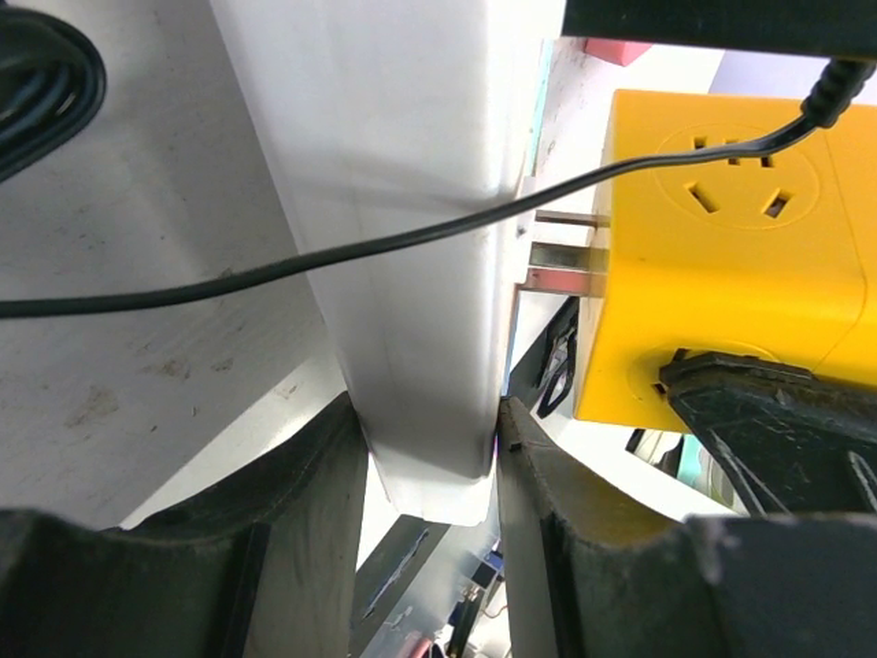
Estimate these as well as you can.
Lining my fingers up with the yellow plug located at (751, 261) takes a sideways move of 2.3 in right.
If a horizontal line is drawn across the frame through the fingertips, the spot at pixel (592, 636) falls below it.
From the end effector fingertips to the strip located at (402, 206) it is 3.4 in.
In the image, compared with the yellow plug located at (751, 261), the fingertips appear lower.
